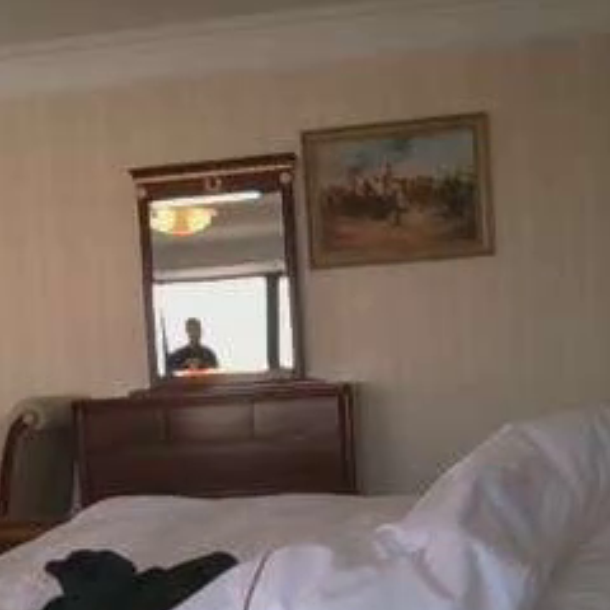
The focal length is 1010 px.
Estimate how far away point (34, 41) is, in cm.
440.4
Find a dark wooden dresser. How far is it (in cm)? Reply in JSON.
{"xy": [207, 440], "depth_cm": 405.6}
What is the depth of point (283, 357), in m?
4.420
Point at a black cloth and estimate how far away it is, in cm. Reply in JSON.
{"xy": [110, 603], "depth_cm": 119.2}
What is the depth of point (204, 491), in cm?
407.7
